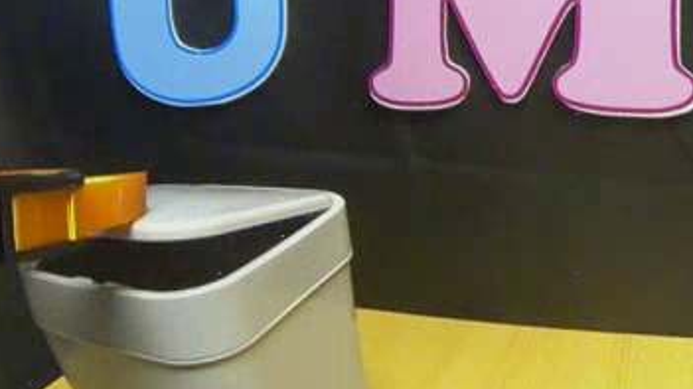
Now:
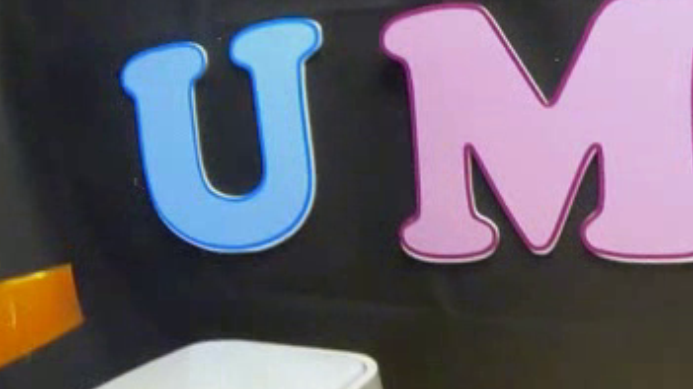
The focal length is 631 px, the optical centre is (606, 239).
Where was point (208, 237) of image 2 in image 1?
[171, 92]
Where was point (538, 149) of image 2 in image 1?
[515, 0]
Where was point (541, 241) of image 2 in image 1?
[512, 90]
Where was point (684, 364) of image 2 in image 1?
[645, 226]
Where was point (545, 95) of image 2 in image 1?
out of view
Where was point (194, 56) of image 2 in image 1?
out of view
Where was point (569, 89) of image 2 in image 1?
out of view
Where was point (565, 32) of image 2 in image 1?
out of view
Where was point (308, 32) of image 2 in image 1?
out of view
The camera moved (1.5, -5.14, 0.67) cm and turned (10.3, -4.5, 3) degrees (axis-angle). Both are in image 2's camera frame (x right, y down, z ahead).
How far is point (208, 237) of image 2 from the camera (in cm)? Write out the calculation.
Same point in image 1: (171, 92)
Lens distortion: too large to triangulate
Estimated depth ~ 67.0 cm
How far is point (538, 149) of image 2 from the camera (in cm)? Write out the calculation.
Same point in image 1: (515, 0)
Lens distortion: too large to triangulate
Estimated depth ~ 61.5 cm
